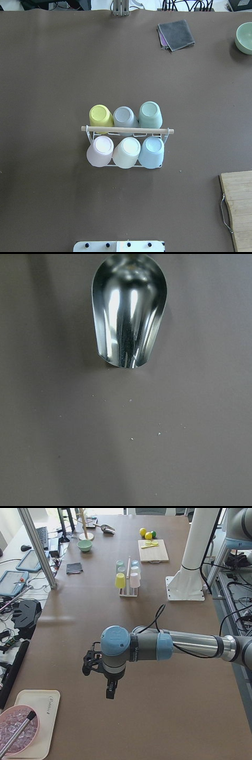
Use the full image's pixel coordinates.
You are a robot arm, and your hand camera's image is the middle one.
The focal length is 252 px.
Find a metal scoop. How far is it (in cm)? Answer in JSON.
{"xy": [128, 313], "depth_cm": 33.6}
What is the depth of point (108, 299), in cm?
32.9
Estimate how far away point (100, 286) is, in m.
0.322
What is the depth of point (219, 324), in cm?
36.4
